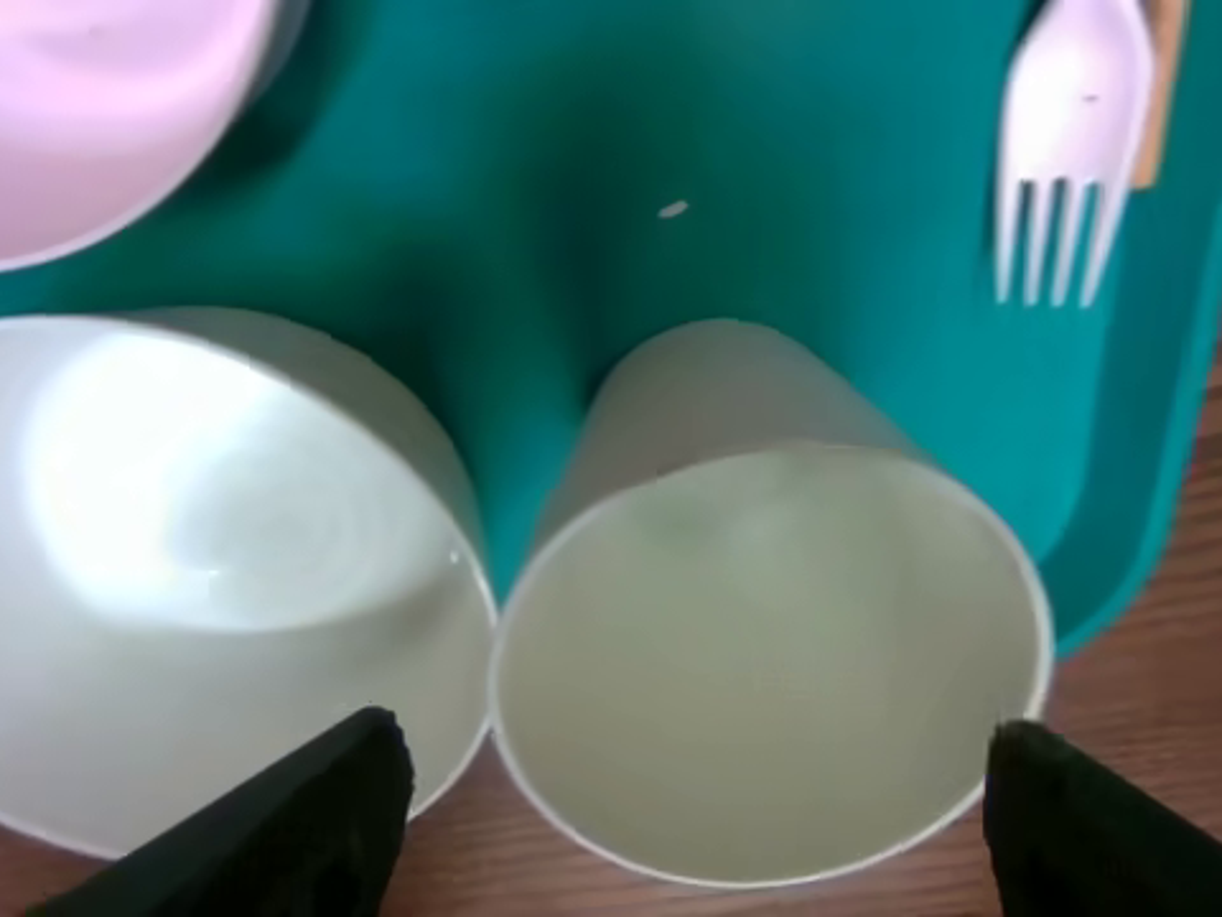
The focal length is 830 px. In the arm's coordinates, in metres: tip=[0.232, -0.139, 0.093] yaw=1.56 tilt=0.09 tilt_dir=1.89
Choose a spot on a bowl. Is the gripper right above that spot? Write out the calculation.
Bowl: pixel (164, 561)
Going straight down, the gripper lands at: (659, 427)
Offset right in the picture ≈ -0.113 m
Offset up in the picture ≈ -0.029 m
Picture right, in the arm's axes = (cos(yaw), sin(yaw)) = (cos(1.56), sin(1.56)) = (0.011, 1.000)
Picture up, in the arm's axes = (-sin(yaw), cos(yaw)) = (-1.000, 0.011)
Move = offset right · picture right + offset up · picture up = -0.113 · (0.011, 1.000) + (-0.029) · (-1.000, 0.011) = (0.028, -0.113) m
Goal = tip + move = (0.232, -0.139) + (0.028, -0.113) = (0.260, -0.252) m
Length of the move = √(0.028² + (-0.113)²) = 0.116 m
Lined up (within 0.02 m)? 0.116 ≥ 0.02, so no
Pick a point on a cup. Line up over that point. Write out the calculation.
Cup: pixel (759, 612)
Going straight down, the gripper lands at: (659, 427)
Offset right in the picture ≈ 0.019 m
Offset up in the picture ≈ -0.029 m
Picture right, in the arm's axes = (cos(yaw), sin(yaw)) = (cos(1.56), sin(1.56)) = (0.011, 1.000)
Picture up, in the arm's axes = (-sin(yaw), cos(yaw)) = (-1.000, 0.011)
Move = offset right · picture right + offset up · picture up = 0.019 · (0.011, 1.000) + (-0.029) · (-1.000, 0.011) = (0.029, 0.019) m
Goal = tip + move = (0.232, -0.139) + (0.029, 0.019) = (0.261, -0.120) m
Length of the move = √(0.029² + 0.019²) = 0.035 m
Lined up already (within 0.02 m)? 0.035 ≥ 0.02, so no
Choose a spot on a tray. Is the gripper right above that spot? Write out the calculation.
Tray: pixel (724, 154)
Going straight down, the gripper lands at: (659, 427)
Offset right in the picture ≈ 0.013 m
Offset up in the picture ≈ 0.058 m
Picture right, in the arm's axes = (cos(yaw), sin(yaw)) = (cos(1.56), sin(1.56)) = (0.011, 1.000)
Picture up, in the arm's axes = (-sin(yaw), cos(yaw)) = (-1.000, 0.011)
Move = offset right · picture right + offset up · picture up = 0.013 · (0.011, 1.000) + 0.058 · (-1.000, 0.011) = (-0.058, 0.014) m
Goal = tip + move = (0.232, -0.139) + (-0.058, 0.014) = (0.174, -0.125) m
Length of the move = √((-0.058)² + 0.014²) = 0.060 m
Lined up (within 0.02 m)? 0.060 ≥ 0.02, so no
